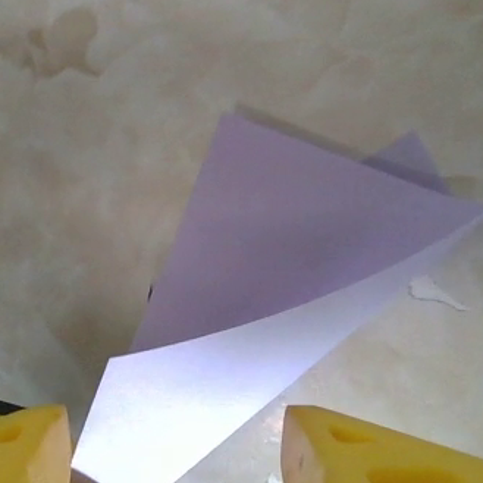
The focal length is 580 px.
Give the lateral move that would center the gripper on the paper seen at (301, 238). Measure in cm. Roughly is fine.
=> 4 to the right
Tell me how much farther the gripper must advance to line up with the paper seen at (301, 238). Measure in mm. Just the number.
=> 83
